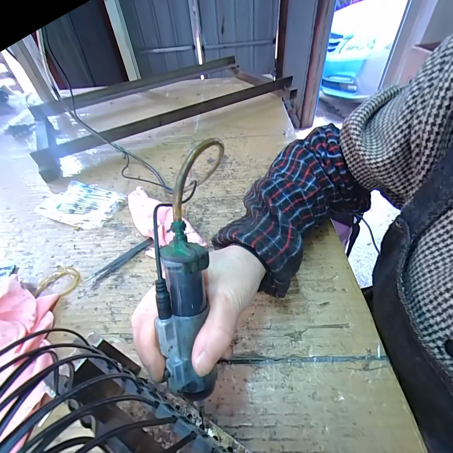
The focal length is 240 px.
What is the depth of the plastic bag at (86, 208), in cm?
40.2
